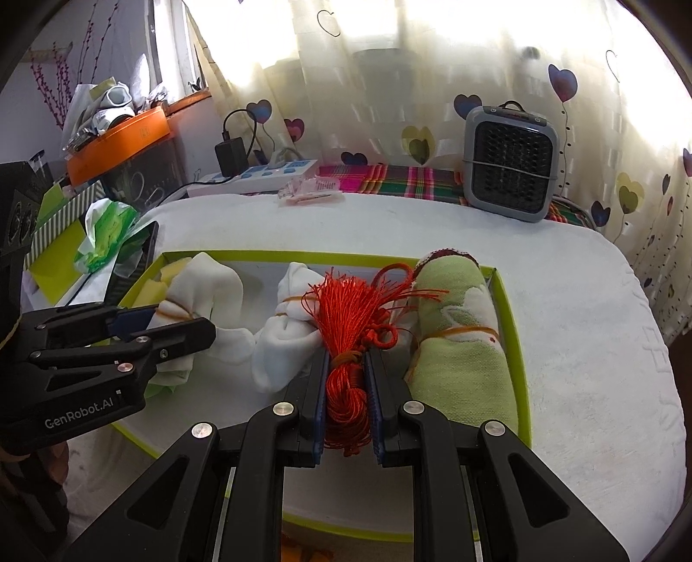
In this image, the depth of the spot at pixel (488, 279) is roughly 151 millimeters.
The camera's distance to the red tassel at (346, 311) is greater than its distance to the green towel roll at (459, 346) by 27 millimeters.
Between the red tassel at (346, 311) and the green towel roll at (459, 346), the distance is 56 millimeters.
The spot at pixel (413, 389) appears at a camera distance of 101 millimeters.
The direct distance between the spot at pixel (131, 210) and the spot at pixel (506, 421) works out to 506 millimeters.
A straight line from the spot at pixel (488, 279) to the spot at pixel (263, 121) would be 435 millimeters long.
